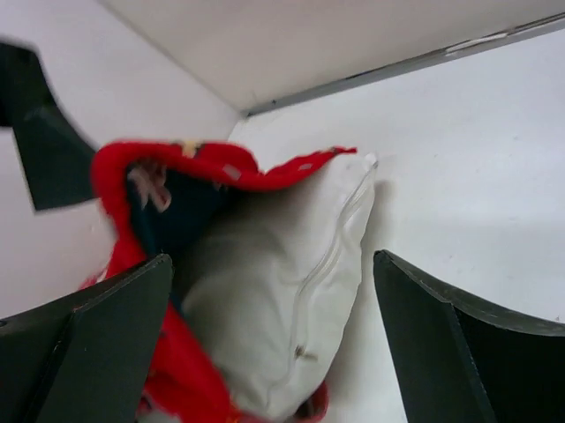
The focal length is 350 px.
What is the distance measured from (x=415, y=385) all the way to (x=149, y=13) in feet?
2.951

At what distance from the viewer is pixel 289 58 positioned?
2.334 ft

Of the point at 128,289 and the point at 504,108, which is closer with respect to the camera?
the point at 128,289

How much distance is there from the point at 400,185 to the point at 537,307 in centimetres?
20.7

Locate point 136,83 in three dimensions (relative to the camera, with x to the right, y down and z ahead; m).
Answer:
(-0.357, -0.316, 0.835)

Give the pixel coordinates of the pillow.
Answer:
(274, 291)

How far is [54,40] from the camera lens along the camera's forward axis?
29.02 inches

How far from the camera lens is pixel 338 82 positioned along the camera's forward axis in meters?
0.691

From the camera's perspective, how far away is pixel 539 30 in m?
0.403

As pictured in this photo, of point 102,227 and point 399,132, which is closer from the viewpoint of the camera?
point 399,132

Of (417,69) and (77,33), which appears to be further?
(77,33)

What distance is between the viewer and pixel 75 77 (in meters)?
0.764

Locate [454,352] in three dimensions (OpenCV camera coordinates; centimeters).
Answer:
(3.9, 3.2, 7.9)

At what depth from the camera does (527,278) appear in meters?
0.287

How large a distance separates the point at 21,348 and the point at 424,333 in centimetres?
9.3

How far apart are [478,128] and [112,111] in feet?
2.506

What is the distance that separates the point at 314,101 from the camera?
2.379 ft

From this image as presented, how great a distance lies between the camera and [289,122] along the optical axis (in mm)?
765
